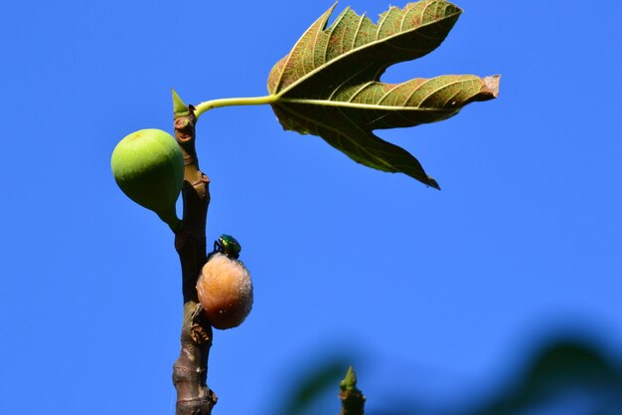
The physical width of the ripening fig at 150,171 comes out to 35mm.
A ruler laid along the ripening fig at 150,171 would read about 51mm.
A grasp on the leaf petiole requires a jaw opening of about 4mm.
Physically, the leaf petiole is about 44mm in length.
